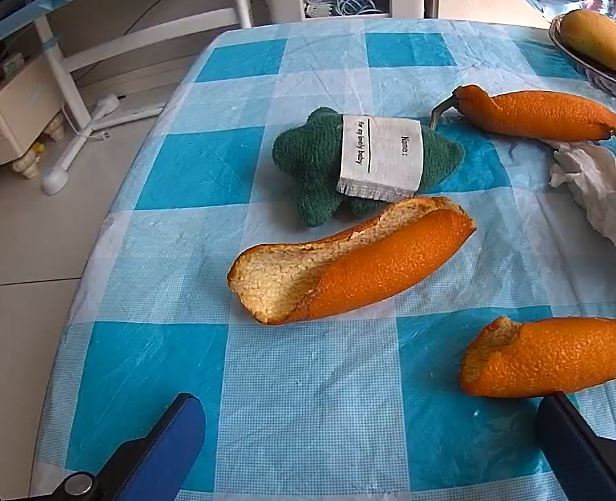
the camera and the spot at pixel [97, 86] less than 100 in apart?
Yes
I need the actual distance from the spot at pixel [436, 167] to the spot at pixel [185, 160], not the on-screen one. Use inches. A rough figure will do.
5 in
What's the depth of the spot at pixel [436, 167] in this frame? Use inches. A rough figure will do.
6 in
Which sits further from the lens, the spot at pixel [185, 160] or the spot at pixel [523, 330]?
The spot at pixel [185, 160]
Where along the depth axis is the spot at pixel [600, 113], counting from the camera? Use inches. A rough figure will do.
6 in
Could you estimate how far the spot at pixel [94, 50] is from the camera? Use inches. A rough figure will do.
36 in
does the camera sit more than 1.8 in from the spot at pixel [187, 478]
Yes
